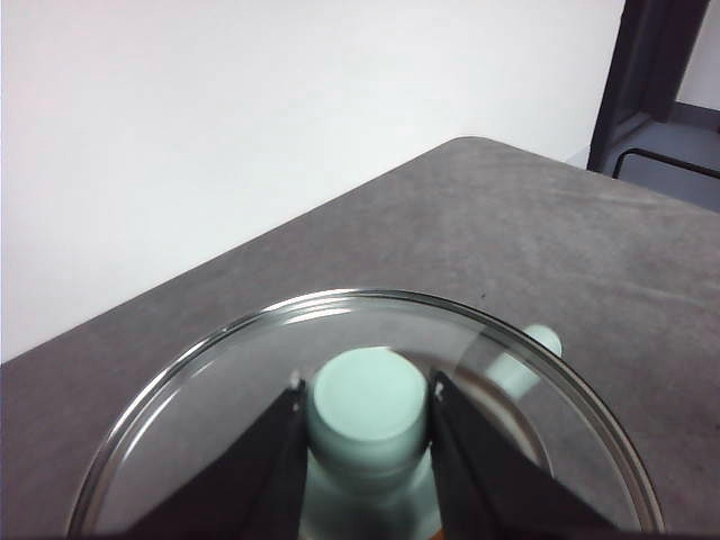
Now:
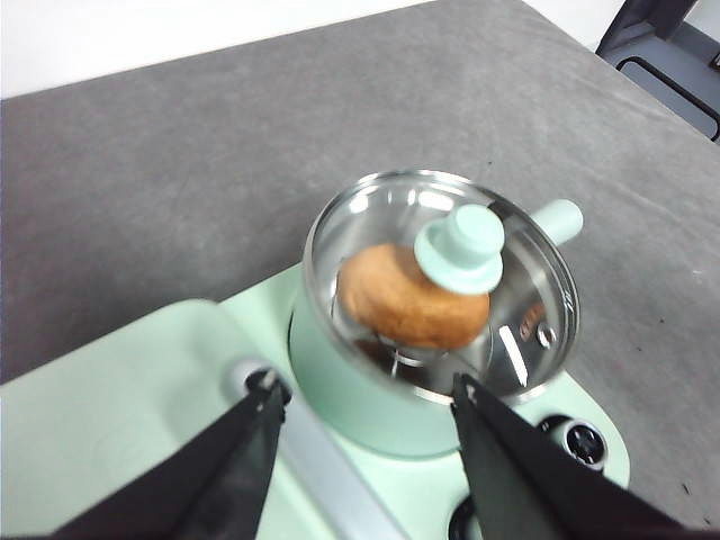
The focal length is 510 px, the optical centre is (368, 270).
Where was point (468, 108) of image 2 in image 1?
[452, 249]
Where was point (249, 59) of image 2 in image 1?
[240, 259]
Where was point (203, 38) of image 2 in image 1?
[196, 254]
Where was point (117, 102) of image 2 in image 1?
[121, 331]
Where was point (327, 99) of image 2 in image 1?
[315, 276]
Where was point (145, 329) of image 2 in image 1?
out of view
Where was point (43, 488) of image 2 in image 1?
out of view
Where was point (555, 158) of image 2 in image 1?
[551, 274]
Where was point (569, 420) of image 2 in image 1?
out of view
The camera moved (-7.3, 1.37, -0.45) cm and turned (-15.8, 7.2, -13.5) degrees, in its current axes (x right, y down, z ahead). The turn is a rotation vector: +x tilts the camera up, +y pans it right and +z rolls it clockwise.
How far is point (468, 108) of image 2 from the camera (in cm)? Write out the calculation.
Match in image 1: (452, 249)
Lens distortion: small
With the camera's turn undone = (452, 249) rotated by (15.8, -7.2, 13.5) degrees = (409, 119)
Shift in x = 409 - 468 = -59 px
Pixels from centre = 409 - 368 = 41 px
Depth = (focal length · move right - pixels from centre · move ahead) / shift = (510 · (-7.3) - 41 · (-0.45)) / (-59) = (-3723 - (-18.45)) / (-59) = -3704.55 / (-59) = 62.8 cm
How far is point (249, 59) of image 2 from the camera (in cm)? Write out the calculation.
Match in image 1: (240, 259)
Lens distortion: small
With the camera's turn undone = (240, 259) rotated by (15.8, -7.2, 13.5) degrees = (185, 70)
Shift in x = 185 - 249 = -64 px
Pixels from centre = 185 - 368 = -183 px
Depth = (focal length · move right - pixels from centre · move ahead) / shift = (510 · (-7.3) - (-183) · (-0.45)) / (-64) = (-3723 - 82.35) / (-64) = -3805.35 / (-64) = 59.5 cm
